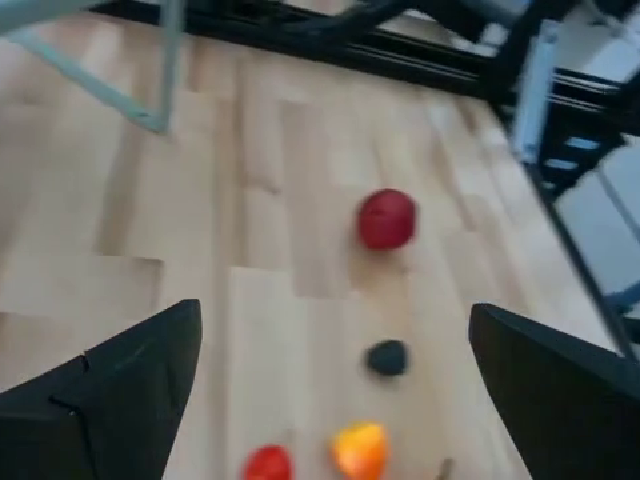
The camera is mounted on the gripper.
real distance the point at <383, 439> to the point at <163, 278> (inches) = 6.3
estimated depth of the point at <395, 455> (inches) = 9.9
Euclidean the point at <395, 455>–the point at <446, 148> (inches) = 12.4
